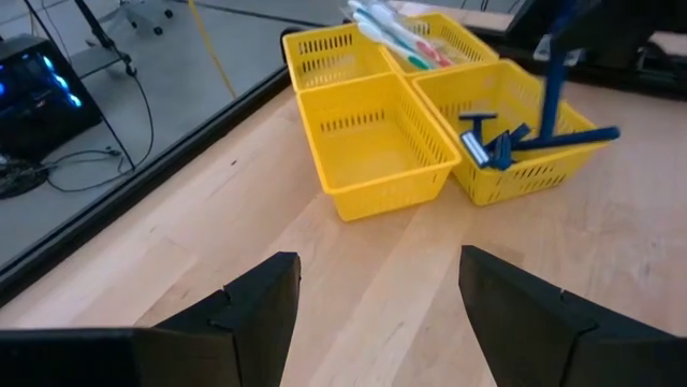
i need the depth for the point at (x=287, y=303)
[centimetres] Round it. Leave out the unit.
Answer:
9
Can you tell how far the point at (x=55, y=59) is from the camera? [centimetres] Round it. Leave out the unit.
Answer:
183
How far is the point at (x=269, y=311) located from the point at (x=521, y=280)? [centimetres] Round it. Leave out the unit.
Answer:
6
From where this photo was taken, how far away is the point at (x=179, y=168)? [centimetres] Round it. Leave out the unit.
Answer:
38
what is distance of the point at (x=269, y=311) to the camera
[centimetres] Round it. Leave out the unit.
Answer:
7
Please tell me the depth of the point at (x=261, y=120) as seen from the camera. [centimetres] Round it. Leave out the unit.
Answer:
43
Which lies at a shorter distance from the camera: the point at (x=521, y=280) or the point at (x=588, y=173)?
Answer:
point at (x=521, y=280)
